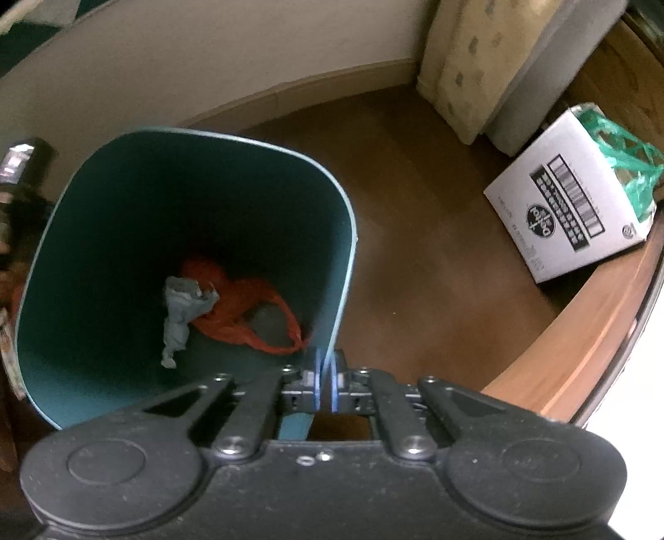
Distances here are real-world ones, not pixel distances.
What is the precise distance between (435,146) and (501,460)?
589 millimetres

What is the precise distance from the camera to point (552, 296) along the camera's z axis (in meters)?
0.472

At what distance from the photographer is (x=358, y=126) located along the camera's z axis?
1.696 feet

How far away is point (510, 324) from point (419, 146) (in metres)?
0.366

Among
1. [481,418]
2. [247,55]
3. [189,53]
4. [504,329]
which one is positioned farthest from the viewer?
[504,329]

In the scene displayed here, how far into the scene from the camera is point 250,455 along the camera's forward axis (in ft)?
0.166

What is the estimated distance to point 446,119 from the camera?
53.1cm

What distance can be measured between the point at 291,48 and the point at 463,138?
1.229 feet

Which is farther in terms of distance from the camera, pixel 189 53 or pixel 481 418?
pixel 189 53

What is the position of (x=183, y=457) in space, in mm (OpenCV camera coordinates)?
(-27, 34, 46)

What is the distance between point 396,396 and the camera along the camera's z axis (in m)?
0.077

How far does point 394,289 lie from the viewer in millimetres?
448

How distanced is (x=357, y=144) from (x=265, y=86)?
19.3 cm

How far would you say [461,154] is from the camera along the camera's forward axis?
52.5 cm

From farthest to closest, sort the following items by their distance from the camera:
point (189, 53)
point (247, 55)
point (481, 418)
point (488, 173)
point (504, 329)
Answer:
point (488, 173) > point (504, 329) > point (247, 55) > point (189, 53) > point (481, 418)

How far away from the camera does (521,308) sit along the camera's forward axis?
460 mm

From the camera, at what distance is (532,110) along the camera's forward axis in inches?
15.90

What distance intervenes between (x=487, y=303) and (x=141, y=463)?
0.514m

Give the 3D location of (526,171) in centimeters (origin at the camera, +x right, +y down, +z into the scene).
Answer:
(32.4, -17.3, 39.1)

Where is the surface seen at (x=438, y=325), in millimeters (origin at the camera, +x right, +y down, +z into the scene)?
(171, 72, 439)

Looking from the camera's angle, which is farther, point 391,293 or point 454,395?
point 391,293

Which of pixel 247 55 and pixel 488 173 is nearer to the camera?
pixel 247 55

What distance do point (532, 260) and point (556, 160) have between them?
0.649ft
